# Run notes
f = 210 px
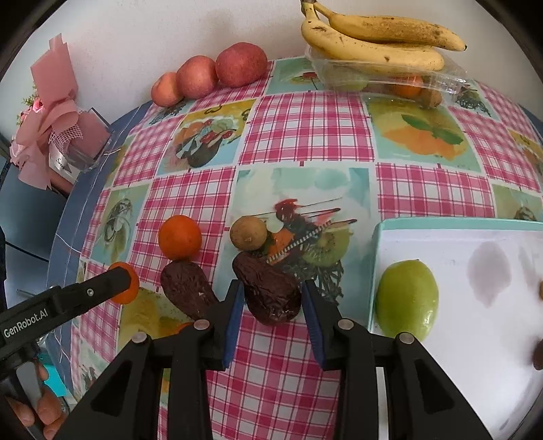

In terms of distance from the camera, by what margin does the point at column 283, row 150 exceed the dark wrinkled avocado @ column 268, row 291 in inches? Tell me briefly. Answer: Around 3 inches deeper.
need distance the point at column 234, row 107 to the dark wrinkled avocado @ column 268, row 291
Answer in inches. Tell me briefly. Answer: roughly 9 inches
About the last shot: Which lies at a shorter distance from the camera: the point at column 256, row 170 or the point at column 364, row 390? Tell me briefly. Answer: I'd say the point at column 364, row 390.
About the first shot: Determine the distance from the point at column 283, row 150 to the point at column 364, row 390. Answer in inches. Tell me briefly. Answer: approx 7 inches
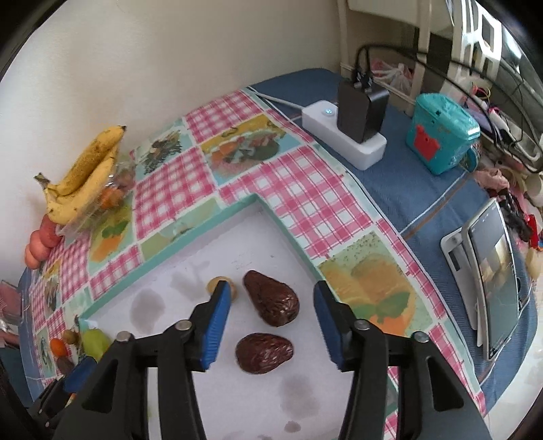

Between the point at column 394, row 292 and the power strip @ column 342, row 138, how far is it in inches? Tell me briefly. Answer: Approximately 7 inches.
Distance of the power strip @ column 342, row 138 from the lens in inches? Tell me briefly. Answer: Somewhere near 8 inches.
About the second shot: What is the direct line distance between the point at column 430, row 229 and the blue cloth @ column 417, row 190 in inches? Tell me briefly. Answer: Approximately 2 inches.
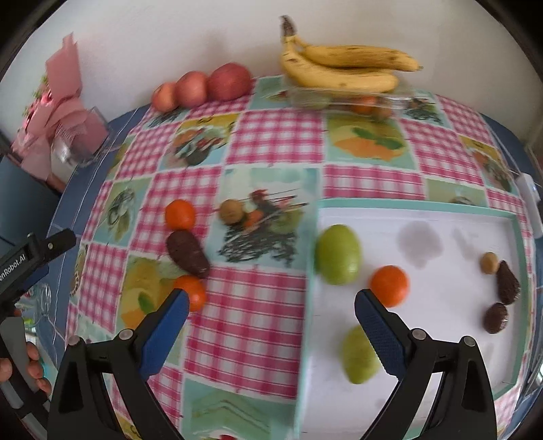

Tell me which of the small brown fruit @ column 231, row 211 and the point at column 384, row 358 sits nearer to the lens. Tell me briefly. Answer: That would be the point at column 384, row 358.
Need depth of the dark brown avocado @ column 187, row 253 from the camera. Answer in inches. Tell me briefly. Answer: I'd say 8 inches.
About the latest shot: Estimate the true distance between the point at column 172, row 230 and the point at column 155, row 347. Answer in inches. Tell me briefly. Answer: About 7 inches, straight-line.
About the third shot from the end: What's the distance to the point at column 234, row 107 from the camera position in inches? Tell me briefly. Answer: 9 inches or so.
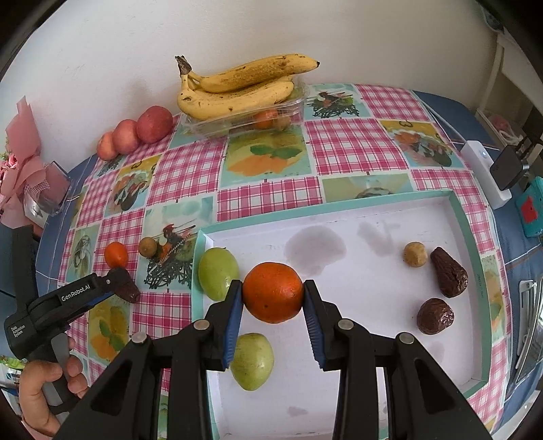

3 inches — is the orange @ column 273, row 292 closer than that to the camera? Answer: No.
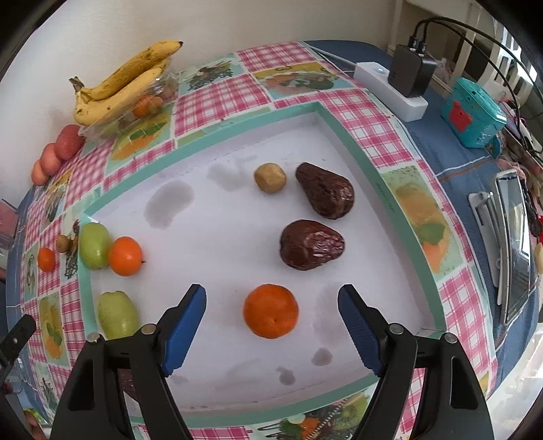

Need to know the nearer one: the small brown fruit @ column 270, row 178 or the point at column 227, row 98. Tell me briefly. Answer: Looks like the small brown fruit @ column 270, row 178.
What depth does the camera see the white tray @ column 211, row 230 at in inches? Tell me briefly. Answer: Roughly 7 inches from the viewpoint.
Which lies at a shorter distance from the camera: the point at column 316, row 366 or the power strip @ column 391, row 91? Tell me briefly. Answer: That's the point at column 316, row 366.
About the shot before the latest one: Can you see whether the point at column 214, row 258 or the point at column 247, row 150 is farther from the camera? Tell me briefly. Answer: The point at column 247, row 150, I'd say.
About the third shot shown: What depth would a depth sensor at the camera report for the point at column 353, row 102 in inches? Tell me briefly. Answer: Around 9 inches.
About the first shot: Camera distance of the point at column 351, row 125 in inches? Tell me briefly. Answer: Approximately 7 inches.
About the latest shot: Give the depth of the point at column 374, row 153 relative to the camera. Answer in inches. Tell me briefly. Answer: About 7 inches from the camera.
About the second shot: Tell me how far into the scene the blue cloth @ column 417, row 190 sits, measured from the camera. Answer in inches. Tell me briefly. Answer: That's 8 inches.
